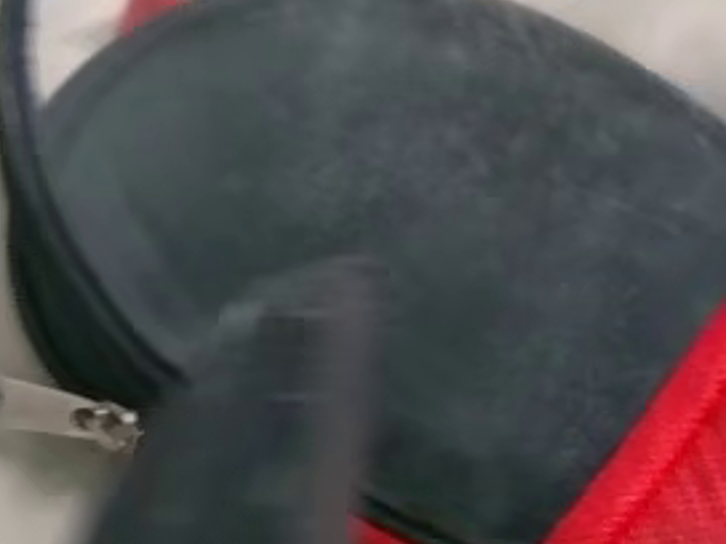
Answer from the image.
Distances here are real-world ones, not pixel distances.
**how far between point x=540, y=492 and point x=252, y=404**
11.5 centimetres

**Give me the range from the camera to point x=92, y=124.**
21.8 centimetres

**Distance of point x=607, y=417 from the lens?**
19.2 centimetres

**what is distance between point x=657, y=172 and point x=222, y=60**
10.0 centimetres

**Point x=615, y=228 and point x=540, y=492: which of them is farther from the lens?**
point x=615, y=228

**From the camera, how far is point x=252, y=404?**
7.7 centimetres

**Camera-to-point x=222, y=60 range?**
23.3 centimetres

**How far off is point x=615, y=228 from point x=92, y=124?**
11.0 centimetres

